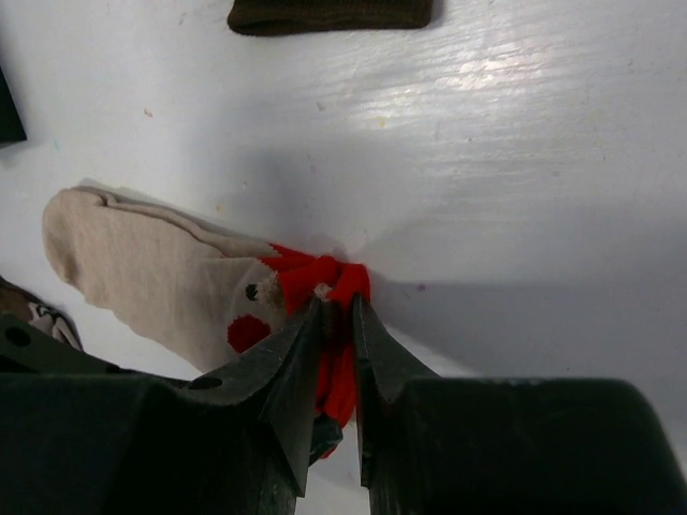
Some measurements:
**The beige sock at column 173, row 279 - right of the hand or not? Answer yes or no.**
no

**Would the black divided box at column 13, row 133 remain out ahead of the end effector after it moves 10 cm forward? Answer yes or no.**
yes

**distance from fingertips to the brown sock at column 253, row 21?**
approximately 9.6 cm

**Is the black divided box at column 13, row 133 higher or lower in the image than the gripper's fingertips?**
higher

